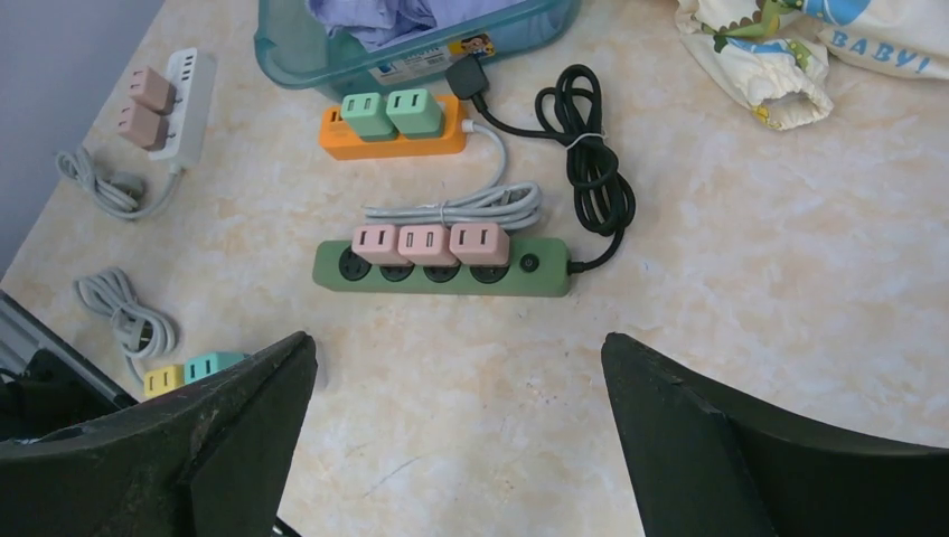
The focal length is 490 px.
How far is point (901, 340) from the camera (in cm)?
34.2
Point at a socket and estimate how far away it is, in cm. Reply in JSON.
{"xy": [535, 276], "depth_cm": 40.7}
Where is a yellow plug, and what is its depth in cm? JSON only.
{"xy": [162, 379], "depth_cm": 44.6}
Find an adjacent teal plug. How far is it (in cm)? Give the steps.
Pixel: (413, 109)
Edges: (387, 114), (443, 114)
Span in pixels = 443 - 387 = 56 px
Actual span ≈ 5.2 cm
Depth = focal length × actual span / span in pixels = 490 × 5.2 / 56 = 45.5 cm
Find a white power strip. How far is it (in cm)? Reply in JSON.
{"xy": [189, 72], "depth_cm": 61.7}
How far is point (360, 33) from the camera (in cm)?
53.8
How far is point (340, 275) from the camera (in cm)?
46.8
